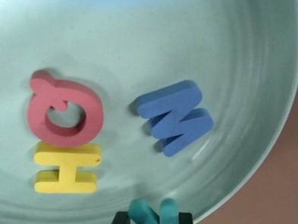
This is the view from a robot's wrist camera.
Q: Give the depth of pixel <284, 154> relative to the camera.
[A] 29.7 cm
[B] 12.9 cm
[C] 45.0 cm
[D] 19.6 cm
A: D
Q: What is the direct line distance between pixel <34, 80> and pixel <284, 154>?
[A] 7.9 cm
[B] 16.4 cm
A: B
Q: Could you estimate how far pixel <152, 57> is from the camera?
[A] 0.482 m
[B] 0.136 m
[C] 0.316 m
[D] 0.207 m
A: B
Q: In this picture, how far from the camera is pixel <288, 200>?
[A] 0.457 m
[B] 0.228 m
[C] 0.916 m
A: B
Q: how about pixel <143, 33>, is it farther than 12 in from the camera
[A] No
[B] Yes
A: A
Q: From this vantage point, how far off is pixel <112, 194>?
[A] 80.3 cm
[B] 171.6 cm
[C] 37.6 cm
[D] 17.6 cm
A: D
